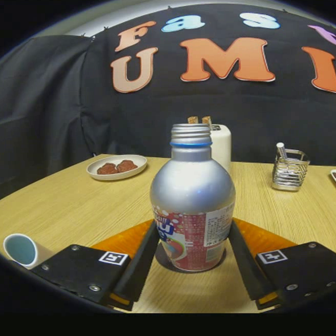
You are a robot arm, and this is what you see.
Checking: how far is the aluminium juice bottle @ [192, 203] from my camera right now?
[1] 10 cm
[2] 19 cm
1
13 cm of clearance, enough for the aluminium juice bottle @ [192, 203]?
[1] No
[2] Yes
2
